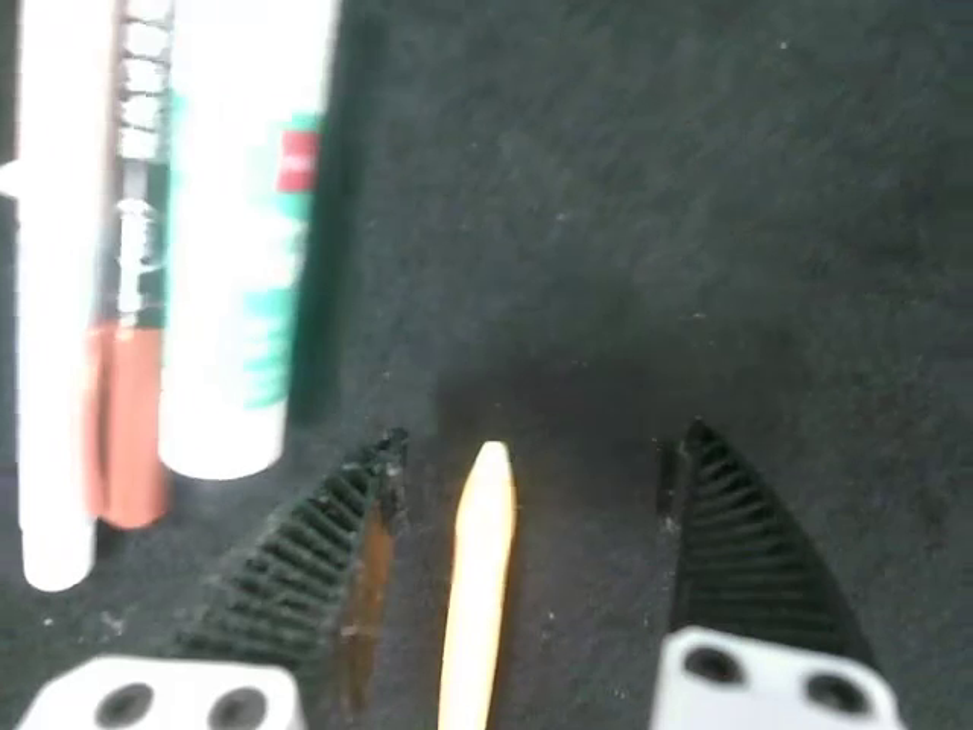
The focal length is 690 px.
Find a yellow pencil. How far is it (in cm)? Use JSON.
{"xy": [475, 578], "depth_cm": 13.8}
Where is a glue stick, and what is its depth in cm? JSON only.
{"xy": [245, 245], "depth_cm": 10.2}
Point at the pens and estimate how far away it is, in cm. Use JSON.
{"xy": [84, 304], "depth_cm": 11.2}
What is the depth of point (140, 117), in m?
0.102
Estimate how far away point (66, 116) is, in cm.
10.2
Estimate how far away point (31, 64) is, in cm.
9.9
